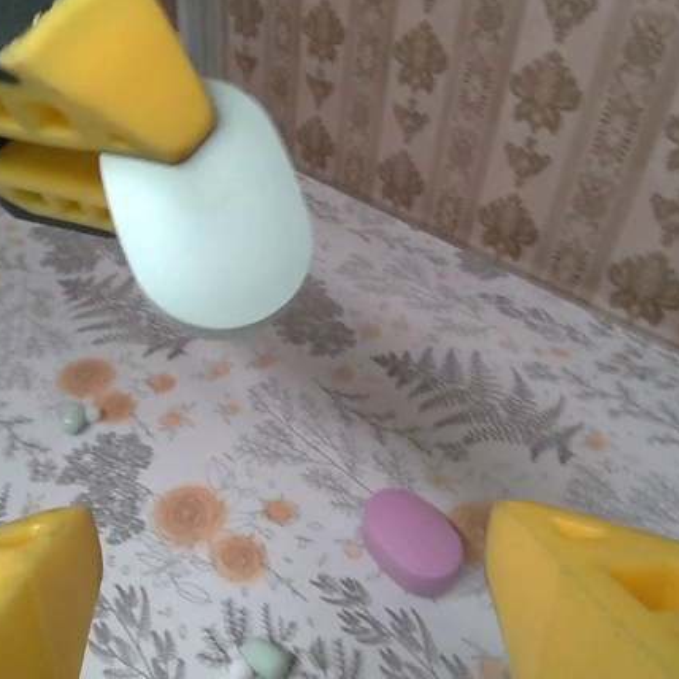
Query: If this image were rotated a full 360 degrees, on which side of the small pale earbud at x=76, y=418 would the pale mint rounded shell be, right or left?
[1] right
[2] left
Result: 1
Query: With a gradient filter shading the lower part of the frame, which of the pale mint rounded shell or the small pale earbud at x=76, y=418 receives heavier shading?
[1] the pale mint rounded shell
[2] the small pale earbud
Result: 2
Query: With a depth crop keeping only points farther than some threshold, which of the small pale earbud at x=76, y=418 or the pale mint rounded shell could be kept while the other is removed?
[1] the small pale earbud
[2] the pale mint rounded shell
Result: 1
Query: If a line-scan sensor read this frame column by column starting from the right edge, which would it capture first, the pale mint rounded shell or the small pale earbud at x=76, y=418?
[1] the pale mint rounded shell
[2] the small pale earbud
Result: 1
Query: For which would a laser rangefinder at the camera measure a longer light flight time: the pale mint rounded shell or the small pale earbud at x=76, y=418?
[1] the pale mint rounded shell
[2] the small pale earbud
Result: 2
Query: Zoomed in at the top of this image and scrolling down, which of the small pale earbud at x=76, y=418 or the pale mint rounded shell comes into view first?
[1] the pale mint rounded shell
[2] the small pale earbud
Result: 1
